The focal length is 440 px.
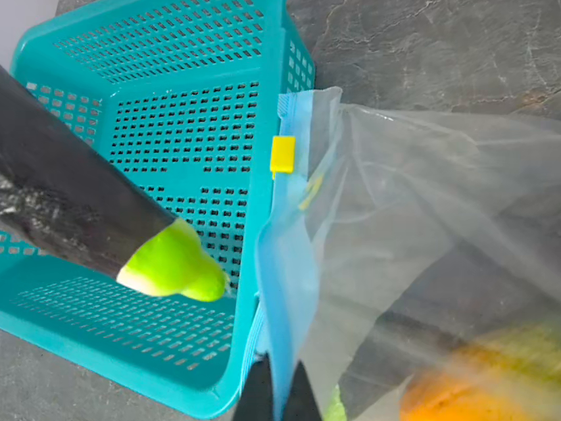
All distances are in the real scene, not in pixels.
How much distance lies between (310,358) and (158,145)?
0.841ft

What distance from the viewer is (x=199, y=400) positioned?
250 mm

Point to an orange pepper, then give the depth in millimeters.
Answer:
(475, 408), 255 millimeters

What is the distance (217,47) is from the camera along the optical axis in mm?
372

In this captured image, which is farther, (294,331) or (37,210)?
(37,210)

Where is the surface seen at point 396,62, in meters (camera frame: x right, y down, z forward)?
(0.084, -0.102, 0.312)

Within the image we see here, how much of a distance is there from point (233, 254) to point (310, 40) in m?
0.180

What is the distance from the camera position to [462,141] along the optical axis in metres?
0.280

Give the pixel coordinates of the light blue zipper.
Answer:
[285,273]

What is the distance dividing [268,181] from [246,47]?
16.4 cm

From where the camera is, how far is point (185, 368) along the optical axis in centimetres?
27.5

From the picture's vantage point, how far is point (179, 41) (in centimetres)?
37.2

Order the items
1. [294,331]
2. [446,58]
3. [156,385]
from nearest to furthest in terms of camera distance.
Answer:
[294,331], [156,385], [446,58]

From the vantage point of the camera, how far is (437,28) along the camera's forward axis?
0.297 meters

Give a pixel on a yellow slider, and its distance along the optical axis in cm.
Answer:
(281, 155), 24.3 cm

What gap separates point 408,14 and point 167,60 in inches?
8.91

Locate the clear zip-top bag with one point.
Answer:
(525,231)

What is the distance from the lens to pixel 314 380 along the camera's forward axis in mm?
299

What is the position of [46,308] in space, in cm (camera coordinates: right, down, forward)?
(-19.6, 7.4, 38.5)

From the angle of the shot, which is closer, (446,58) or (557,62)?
(557,62)

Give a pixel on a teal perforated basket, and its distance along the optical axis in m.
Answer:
(156, 79), 0.451 m

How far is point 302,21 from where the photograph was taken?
1.193 feet
